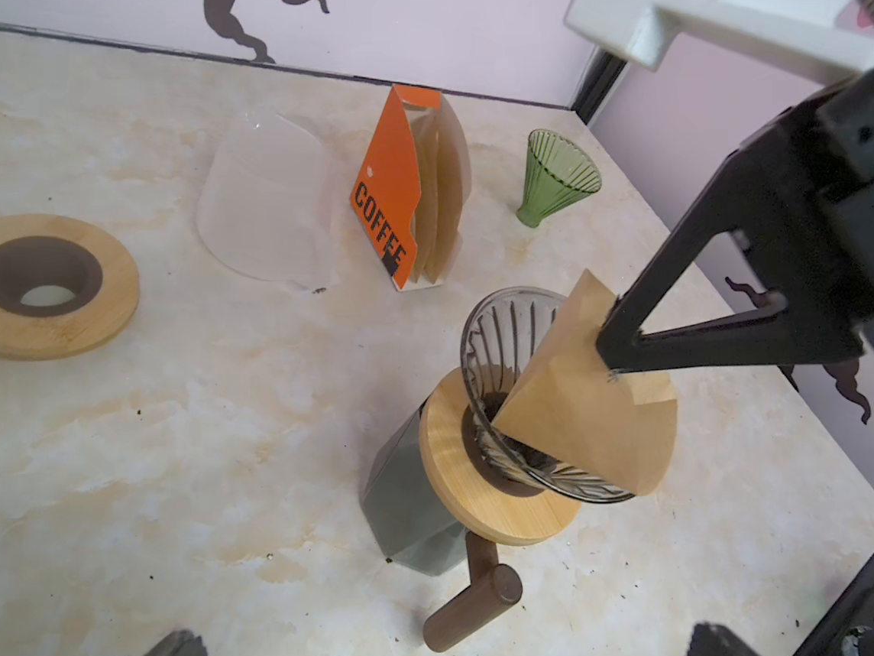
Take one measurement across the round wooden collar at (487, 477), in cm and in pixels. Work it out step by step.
Real size ≈ 8.7 cm
Opposite edges: (424, 407), (543, 539)
Size in pixels = √((543 − 424)² + (539 − 407)²) = 178 px
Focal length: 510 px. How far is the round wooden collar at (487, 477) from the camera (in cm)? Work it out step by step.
Distance = focal length × real size / size in pixels = 510 × 8.7 / 178 = 24.9 cm
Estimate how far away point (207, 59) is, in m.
0.56
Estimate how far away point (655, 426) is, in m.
0.21
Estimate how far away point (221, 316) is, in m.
0.38
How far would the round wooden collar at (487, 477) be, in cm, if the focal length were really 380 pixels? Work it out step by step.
Distance = focal length × real size / size in pixels = 380 × 8.7 / 178 = 18.6 cm
